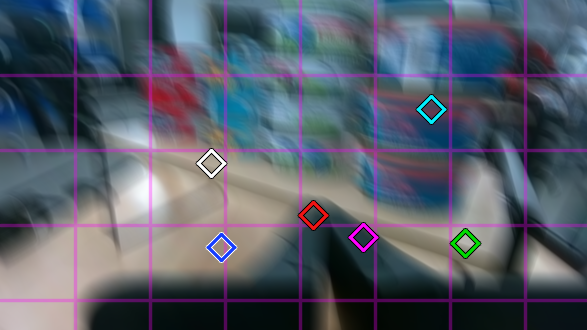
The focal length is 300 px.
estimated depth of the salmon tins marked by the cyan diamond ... 17.6 cm
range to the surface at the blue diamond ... 39.7 cm
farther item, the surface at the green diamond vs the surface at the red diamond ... the surface at the green diamond
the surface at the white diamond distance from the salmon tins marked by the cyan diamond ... 18.8 cm
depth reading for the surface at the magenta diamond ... 7.8 cm
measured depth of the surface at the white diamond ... 27.2 cm
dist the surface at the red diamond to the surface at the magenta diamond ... 2.0 cm
